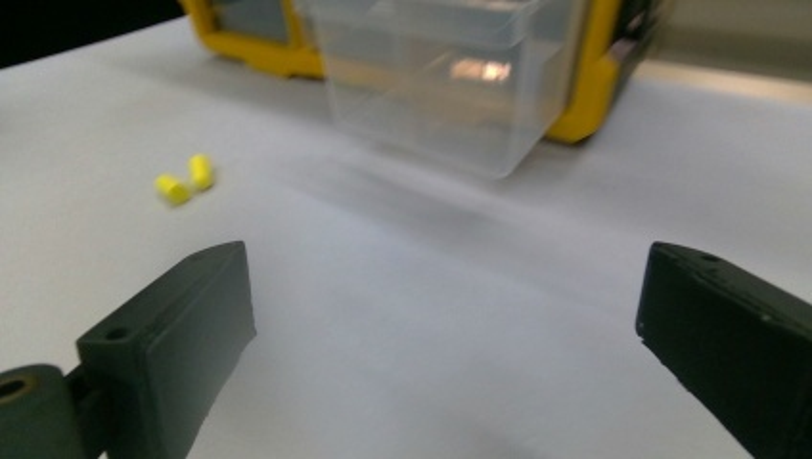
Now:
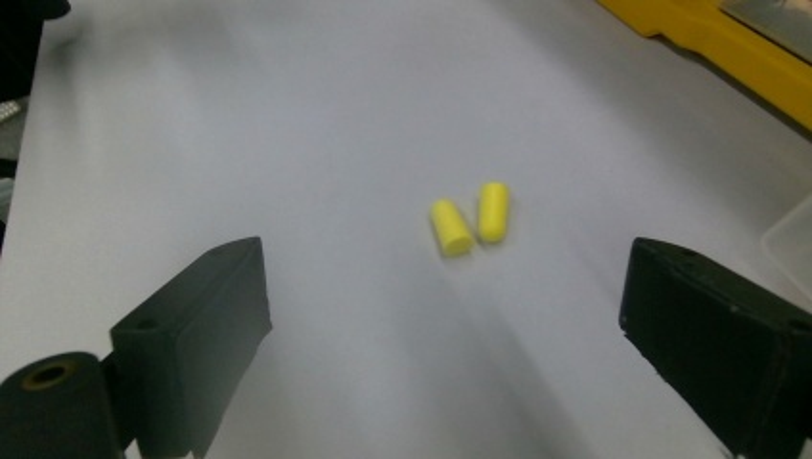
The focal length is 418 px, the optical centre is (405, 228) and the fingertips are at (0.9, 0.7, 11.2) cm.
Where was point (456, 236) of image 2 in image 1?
[172, 184]
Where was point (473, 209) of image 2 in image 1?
[189, 178]
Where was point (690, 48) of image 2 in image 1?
[311, 75]
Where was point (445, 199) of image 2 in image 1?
[164, 173]
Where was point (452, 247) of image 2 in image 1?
[174, 194]
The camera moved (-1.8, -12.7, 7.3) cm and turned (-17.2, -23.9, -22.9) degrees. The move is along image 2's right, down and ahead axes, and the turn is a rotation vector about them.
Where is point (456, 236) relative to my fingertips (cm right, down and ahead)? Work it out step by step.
Same point in image 1: (172, 184)
Lens distortion: small
Corrected for the turn = (172, 184) rotated by (17.2, 23.9, 22.9) degrees = (410, 9)
Shift in y = 9 − 236 = -227 px
Pixels from centre = 9 − 228 = -219 px
Depth = (focal length × move down − pixels from centre × move ahead) ÷ shift = (418 × (-12.7) − (-219) × 7.3) ÷ (-227) = (-5308.6 − (-1598.7)) ÷ (-227) = -3709.9 ÷ (-227) = 16.3 cm
Right of the camera = (x − centre x) × depth ÷ focal length = (456 − 405) × 16.3 ÷ 418 = 2.0 cm
Down from the camera = (y − centre y) × depth ÷ focal length = (236 − 228) × 16.3 ÷ 418 = 0.3 cm
From the fingertips = (right, down, depth) − fingertips = (2.0, 0.3, 16.3) − (0.9, 0.7, 11.2) = (1.1, -0.4, 5.1) cm
Between the fingers? no
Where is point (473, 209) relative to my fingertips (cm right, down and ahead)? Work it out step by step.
Same point in image 1: (189, 178)
Lens distortion: small
Corrected for the turn = (189, 178) rotated by (17.2, 23.9, 22.9) degrees = (426, 7)
Shift in y = 7 − 209 = -202 px
Pixels from centre = 7 − 228 = -221 px
Depth = (focal length × move down − pixels from centre × move ahead) ÷ shift = (418 × (-12.7) − (-221) × 7.3) ÷ (-202) = (-5308.6 − (-1613.3)) ÷ (-202) = -3695.3 ÷ (-202) = 18.3 cm
Right of the camera = (x − centre x) × depth ÷ focal length = (473 − 405) × 18.3 ÷ 418 = 3.0 cm
Down from the camera = (y − centre y) × depth ÷ focal length = (209 − 228) × 18.3 ÷ 418 = -0.8 cm
From the fingertips = (right, down, depth) − fingertips = (3.0, -0.8, 18.3) − (0.9, 0.7, 11.2) = (2.1, -1.5, 7.1) cm
Between the fingers? no
